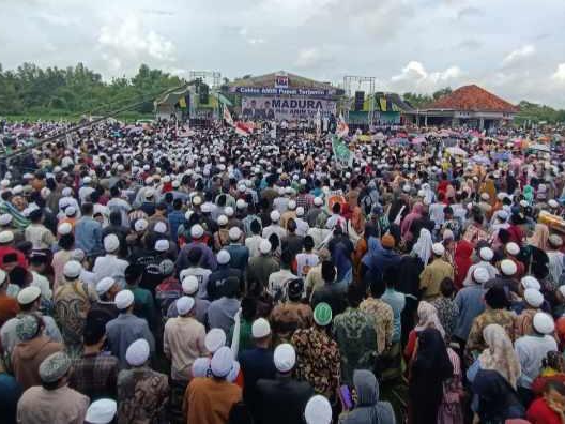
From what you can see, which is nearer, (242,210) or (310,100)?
(242,210)

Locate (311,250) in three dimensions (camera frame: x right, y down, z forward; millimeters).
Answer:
(384, 486, 5366)

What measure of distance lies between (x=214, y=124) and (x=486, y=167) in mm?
21804

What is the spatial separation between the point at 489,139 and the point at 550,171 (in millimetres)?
11547

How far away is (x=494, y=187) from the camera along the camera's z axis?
969cm

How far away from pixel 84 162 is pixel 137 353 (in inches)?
412

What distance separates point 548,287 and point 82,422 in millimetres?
4733

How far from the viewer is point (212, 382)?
2.90 meters

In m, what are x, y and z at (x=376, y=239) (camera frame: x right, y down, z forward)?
(1.30, 0.38, 5.72)

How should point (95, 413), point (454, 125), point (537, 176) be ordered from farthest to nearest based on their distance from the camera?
point (454, 125)
point (537, 176)
point (95, 413)

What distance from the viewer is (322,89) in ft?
116

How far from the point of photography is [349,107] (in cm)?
3526

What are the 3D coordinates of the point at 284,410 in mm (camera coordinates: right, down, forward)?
(15, 1385, 2934)

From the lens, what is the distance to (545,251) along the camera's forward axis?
17.9 feet

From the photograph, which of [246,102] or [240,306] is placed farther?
[246,102]

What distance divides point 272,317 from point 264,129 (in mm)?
24878

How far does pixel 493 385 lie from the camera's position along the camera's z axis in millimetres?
2800

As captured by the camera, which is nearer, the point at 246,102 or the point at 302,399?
the point at 302,399

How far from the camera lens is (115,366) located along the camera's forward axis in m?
3.23

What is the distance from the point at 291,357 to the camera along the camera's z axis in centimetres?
291

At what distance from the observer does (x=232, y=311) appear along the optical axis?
3.96 meters

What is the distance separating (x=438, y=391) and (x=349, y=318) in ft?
2.95

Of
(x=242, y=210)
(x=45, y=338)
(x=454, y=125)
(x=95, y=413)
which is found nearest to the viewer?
(x=95, y=413)
